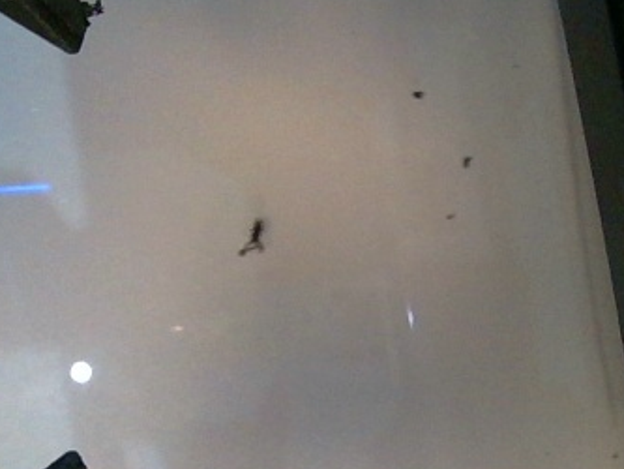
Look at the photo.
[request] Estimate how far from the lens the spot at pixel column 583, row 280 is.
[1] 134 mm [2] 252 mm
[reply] 2
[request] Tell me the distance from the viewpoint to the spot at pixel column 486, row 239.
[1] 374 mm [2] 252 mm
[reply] 2
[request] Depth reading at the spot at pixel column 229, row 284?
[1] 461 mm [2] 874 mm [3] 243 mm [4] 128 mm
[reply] 3
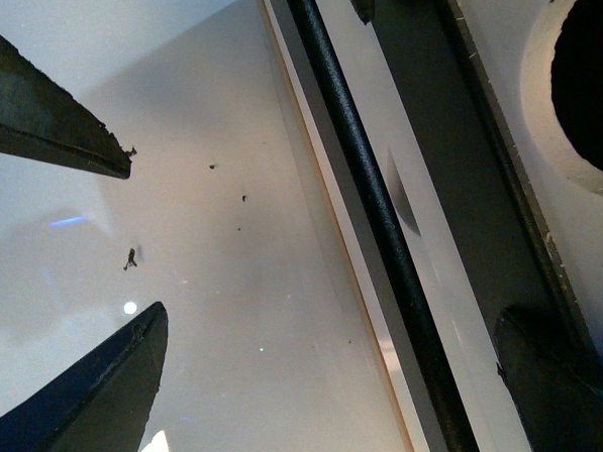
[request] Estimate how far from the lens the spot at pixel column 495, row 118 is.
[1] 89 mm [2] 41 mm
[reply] 1
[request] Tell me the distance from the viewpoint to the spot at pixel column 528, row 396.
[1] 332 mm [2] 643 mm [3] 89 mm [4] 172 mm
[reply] 3
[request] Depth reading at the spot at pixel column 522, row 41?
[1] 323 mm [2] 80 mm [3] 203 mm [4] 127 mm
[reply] 2
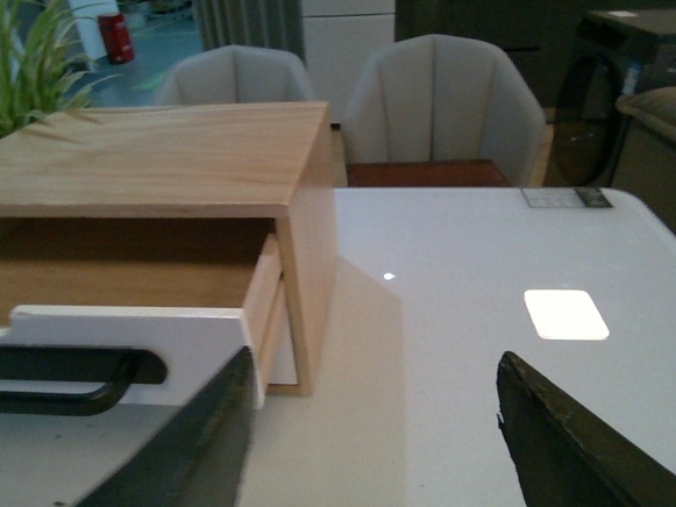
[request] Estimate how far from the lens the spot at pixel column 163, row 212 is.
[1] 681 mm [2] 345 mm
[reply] 2
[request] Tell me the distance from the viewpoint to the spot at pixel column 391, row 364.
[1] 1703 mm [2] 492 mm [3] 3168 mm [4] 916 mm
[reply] 2
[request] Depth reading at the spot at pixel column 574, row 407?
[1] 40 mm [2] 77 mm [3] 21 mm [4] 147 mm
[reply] 2
